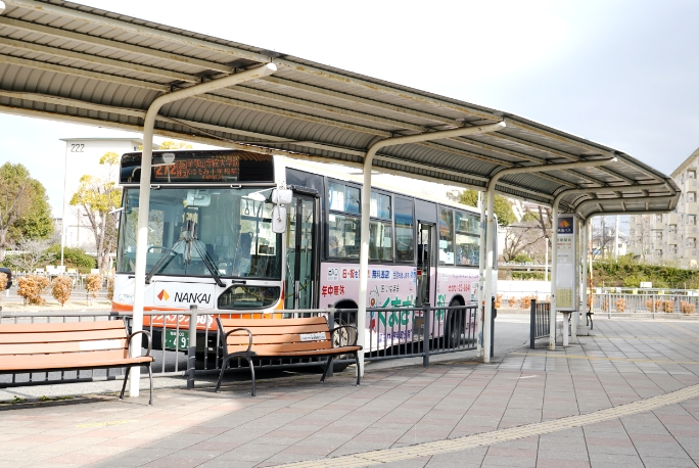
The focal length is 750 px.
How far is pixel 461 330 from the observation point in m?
13.4

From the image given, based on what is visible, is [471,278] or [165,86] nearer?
[165,86]

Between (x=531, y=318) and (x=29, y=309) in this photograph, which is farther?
(x=29, y=309)

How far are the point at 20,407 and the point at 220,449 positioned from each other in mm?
2966

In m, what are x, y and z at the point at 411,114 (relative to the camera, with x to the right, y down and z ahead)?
(0.75, -1.44, 9.06)

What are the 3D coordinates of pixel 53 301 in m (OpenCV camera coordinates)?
(-12.23, 2.81, 30.98)

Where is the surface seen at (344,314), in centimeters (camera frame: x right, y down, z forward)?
(-7, 123, 1152)

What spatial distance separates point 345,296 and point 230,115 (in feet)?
13.8

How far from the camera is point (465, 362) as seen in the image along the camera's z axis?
1282cm

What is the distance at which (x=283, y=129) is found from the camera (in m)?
9.66

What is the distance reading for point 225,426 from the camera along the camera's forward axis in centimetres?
677

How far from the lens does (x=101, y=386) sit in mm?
9930

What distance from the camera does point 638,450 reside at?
6039 millimetres

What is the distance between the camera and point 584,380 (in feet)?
34.2

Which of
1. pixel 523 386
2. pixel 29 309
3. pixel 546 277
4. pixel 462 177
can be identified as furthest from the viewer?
pixel 546 277

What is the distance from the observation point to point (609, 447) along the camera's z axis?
6.13 meters

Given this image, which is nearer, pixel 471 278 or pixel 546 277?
pixel 471 278

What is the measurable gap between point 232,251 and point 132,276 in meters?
1.72

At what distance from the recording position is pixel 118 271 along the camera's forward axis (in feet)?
36.7

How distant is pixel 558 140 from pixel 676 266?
1929 inches

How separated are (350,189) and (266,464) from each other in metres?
7.52

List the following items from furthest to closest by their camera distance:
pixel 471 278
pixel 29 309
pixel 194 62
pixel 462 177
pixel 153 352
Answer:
pixel 29 309 → pixel 471 278 → pixel 153 352 → pixel 462 177 → pixel 194 62

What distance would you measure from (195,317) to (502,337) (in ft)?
39.7
